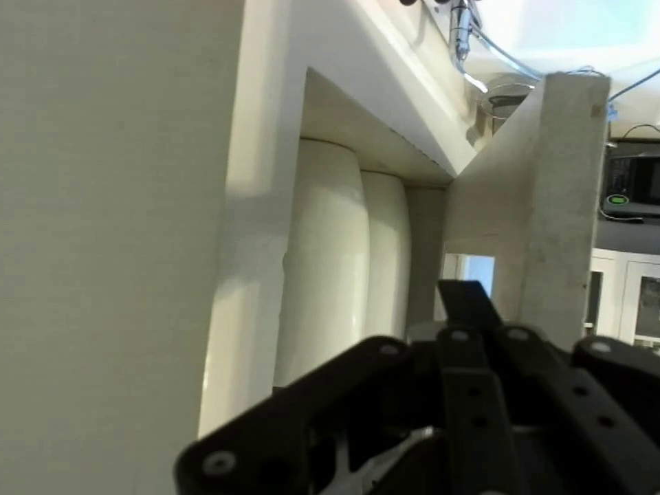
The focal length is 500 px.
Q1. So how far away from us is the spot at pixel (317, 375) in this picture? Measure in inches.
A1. 4.3 in

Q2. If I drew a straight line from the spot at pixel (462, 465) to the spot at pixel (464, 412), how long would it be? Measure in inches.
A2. 0.6 in

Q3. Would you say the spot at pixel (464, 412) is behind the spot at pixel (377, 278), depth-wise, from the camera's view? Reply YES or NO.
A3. NO

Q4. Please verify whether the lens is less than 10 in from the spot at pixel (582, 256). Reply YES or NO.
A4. YES

